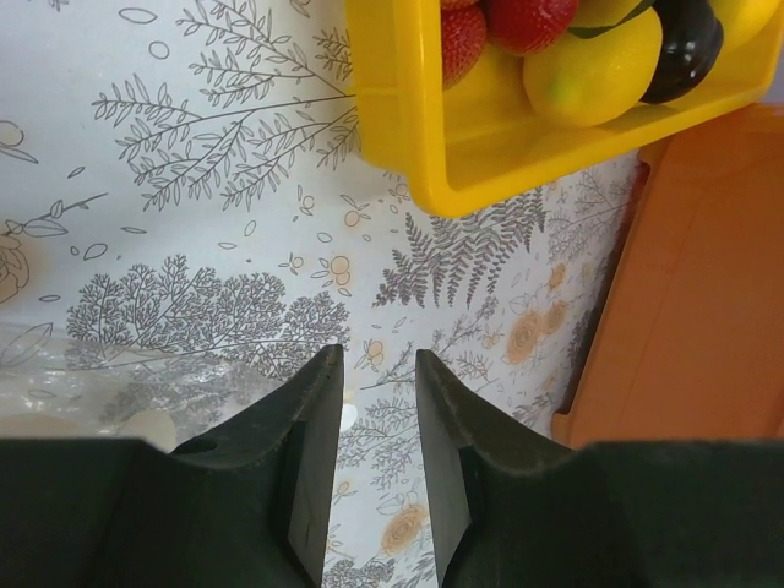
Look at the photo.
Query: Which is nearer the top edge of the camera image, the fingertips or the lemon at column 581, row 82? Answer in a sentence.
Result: The lemon at column 581, row 82 is closer to the top edge than the fingertips.
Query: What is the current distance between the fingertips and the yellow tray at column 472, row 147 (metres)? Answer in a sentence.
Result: The gap from the gripper tips to the yellow tray at column 472, row 147 is around 0.145 metres.
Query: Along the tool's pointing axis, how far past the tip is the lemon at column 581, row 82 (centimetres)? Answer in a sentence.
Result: The gripper's remaining advance to be level with the lemon at column 581, row 82 is 15.2 centimetres.
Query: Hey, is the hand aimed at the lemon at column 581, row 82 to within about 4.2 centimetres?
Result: no
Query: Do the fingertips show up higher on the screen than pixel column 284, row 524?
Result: Yes.
